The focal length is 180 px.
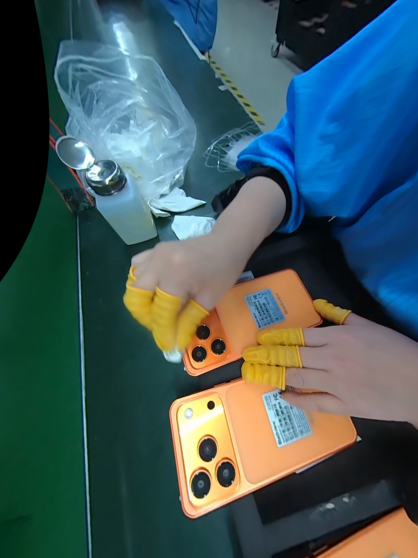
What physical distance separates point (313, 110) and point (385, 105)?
5.4 cm

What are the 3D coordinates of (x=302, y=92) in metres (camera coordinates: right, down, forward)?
(0.082, -0.164, 0.154)

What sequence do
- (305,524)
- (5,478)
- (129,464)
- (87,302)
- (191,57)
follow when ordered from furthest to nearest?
(191,57) → (5,478) → (87,302) → (129,464) → (305,524)

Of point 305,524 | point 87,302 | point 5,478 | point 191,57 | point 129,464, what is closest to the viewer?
point 305,524

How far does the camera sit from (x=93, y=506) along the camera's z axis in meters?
0.174

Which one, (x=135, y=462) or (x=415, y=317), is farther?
(x=135, y=462)

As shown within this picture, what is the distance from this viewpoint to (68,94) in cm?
21.8

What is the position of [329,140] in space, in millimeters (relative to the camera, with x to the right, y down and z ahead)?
(112, -129, 164)

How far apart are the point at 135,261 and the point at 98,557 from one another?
0.898 ft

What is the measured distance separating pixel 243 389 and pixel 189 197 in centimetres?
28.7

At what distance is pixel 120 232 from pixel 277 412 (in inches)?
10.99

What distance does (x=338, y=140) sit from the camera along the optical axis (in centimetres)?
15.8

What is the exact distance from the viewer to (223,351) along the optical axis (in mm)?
178

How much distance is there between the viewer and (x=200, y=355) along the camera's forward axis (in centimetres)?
17.5

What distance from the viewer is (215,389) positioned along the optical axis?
0.166 m

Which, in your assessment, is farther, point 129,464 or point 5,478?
point 5,478

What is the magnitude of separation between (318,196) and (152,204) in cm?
22.9

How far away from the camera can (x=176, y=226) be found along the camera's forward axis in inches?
11.10

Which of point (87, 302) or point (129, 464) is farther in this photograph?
point (87, 302)

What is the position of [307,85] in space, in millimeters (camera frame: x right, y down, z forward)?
(86, -167, 152)

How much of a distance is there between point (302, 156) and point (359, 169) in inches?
2.12

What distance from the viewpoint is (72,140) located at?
0.191 m

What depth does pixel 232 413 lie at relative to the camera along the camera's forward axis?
0.158 metres
